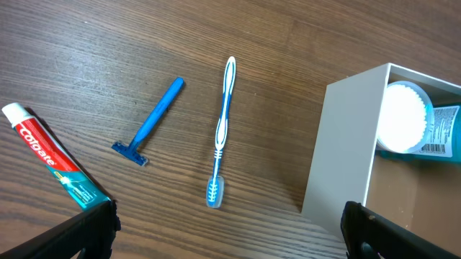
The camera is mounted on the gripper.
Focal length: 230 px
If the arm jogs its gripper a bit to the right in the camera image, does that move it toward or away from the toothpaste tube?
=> Away from.
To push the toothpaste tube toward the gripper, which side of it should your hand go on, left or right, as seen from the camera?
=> Left.
